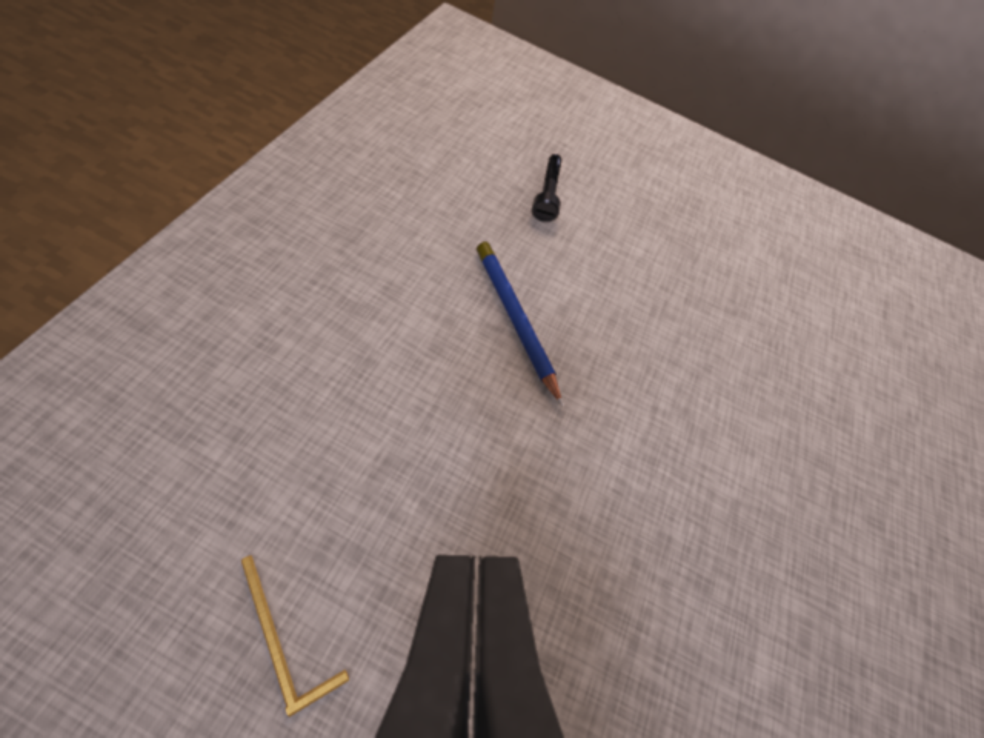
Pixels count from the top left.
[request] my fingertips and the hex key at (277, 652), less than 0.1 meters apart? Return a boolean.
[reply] false
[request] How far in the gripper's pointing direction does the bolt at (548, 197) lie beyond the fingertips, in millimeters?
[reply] ~303 millimeters
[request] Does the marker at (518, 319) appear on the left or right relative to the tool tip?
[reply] right
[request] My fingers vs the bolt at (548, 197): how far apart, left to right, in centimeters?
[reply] right by 4.9 centimeters
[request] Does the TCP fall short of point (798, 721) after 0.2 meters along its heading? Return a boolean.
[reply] false
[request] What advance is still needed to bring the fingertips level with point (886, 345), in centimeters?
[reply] ~29.3 centimeters
